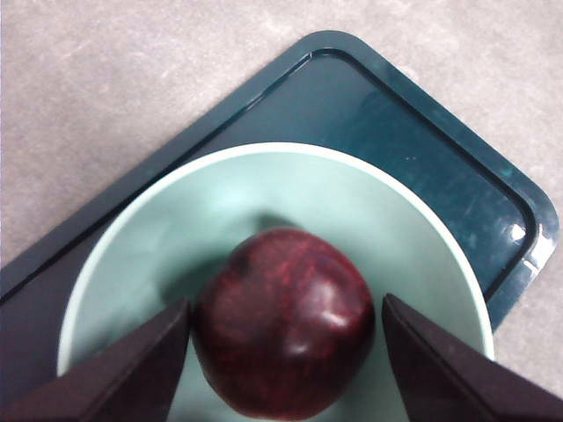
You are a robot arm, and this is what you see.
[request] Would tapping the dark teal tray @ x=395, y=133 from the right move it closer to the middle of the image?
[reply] Yes
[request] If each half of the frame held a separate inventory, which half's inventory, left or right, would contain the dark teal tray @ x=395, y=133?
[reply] Right
